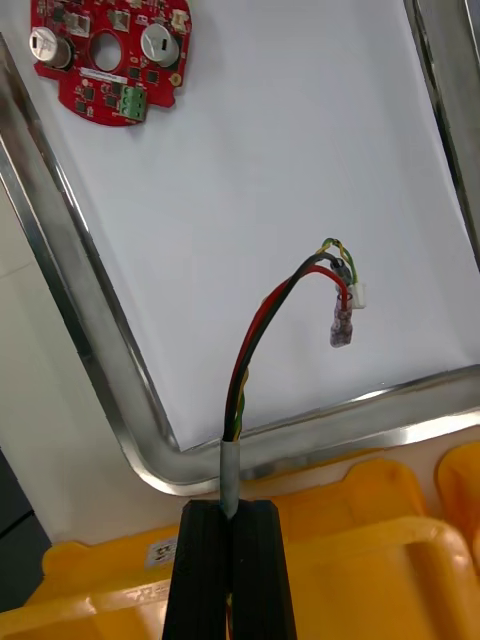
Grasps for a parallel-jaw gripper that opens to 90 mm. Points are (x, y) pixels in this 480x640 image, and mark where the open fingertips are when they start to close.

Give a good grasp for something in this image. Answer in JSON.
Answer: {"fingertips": [[197, 301], [427, 350]]}

